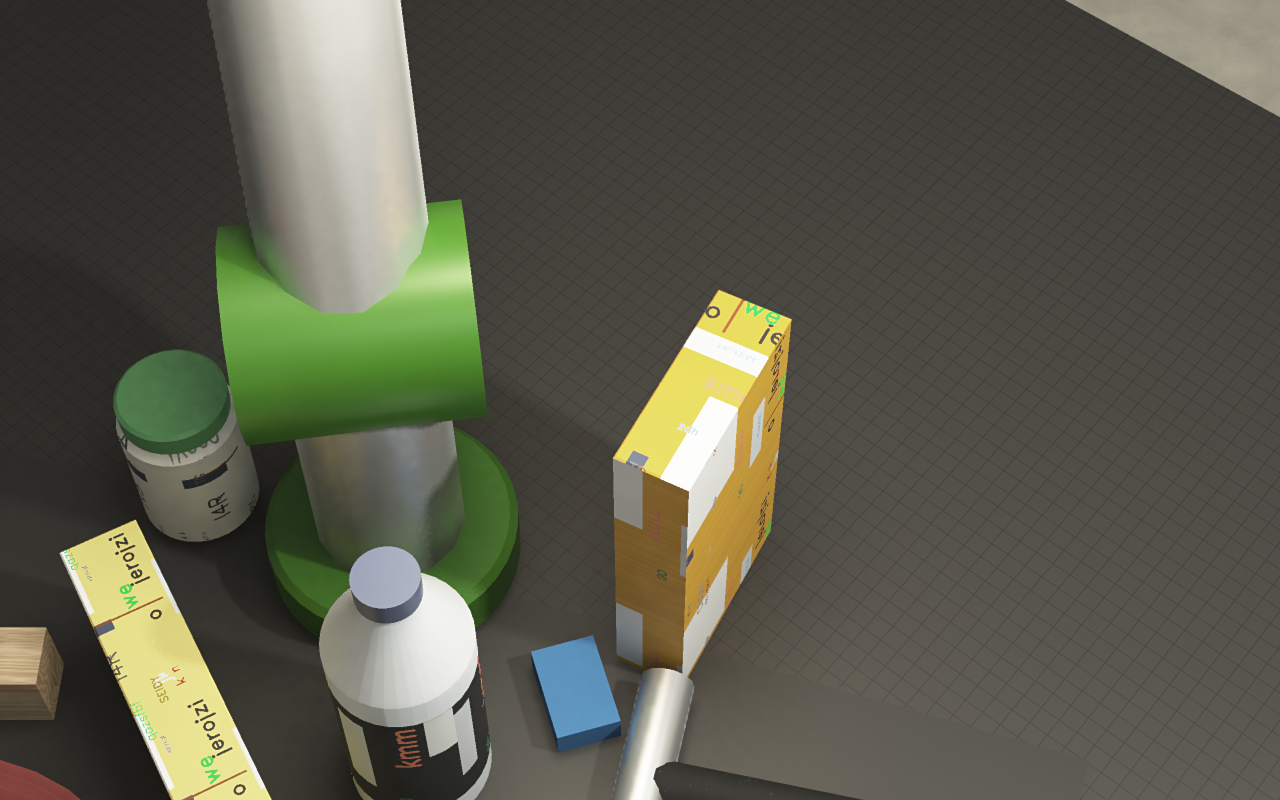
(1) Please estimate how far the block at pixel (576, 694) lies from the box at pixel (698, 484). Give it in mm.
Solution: 171
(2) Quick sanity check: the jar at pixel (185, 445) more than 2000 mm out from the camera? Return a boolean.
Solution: false
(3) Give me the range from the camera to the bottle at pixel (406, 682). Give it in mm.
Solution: 889
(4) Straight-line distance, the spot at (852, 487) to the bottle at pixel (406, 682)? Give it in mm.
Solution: 313
